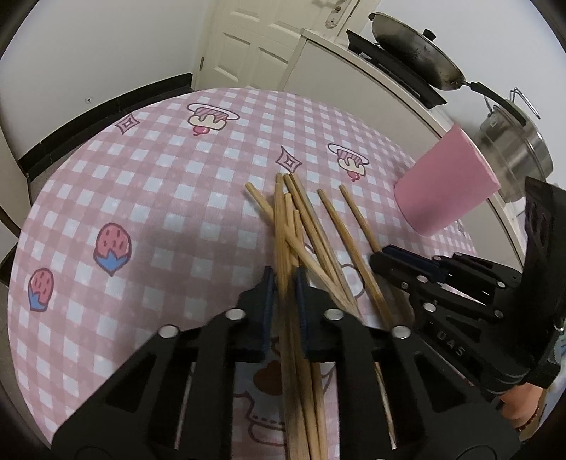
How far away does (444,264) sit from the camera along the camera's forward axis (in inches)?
5.37

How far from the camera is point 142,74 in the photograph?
0.933 m

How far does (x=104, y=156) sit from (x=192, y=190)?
8.5 cm

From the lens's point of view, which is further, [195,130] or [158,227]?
[195,130]

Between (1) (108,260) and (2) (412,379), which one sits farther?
(1) (108,260)

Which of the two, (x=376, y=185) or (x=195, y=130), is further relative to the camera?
(x=376, y=185)

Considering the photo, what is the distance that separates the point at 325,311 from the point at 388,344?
0.030m

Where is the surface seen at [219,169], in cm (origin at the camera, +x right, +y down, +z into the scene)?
(-4.9, -3.6, 15.6)

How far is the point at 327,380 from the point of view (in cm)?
10.5

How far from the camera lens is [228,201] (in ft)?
0.476

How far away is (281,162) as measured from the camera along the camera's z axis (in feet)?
0.601

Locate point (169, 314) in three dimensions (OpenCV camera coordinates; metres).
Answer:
(-0.061, 0.051, 0.096)

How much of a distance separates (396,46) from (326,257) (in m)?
0.561

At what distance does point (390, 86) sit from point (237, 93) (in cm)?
32.0

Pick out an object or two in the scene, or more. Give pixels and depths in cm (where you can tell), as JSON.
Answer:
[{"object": "chopstick", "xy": [280, 226], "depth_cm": 14.5}, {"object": "white door", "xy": [255, 42], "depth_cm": 89.5}, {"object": "steel pot", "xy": [513, 149]}, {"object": "wok", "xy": [417, 53], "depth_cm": 33.4}, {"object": "pink checked tablecloth", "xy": [159, 212], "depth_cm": 12.2}]

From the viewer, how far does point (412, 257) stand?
0.480 ft

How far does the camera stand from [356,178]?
212 millimetres

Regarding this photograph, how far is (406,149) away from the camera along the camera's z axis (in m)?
0.405
